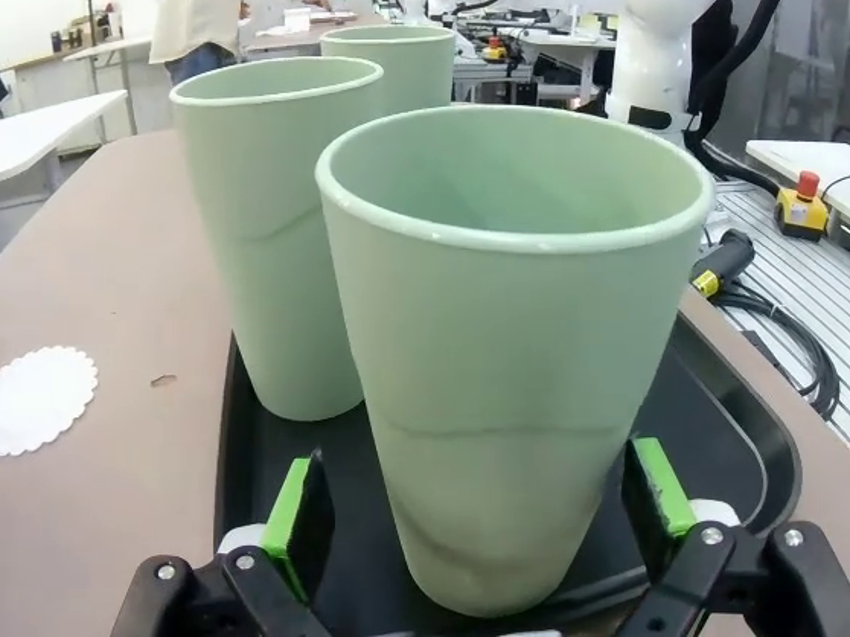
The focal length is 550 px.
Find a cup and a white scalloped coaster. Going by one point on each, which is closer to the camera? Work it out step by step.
Cup: at (514, 241), depth ≈ 8.4 cm
White scalloped coaster: at (46, 386), depth ≈ 25.7 cm
Compare the depths: 8.4 < 25.7
Closer to the camera: cup
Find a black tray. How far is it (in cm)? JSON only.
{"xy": [733, 454], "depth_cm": 24.3}
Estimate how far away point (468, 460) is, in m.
0.12
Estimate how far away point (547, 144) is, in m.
0.16
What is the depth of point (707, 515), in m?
0.10
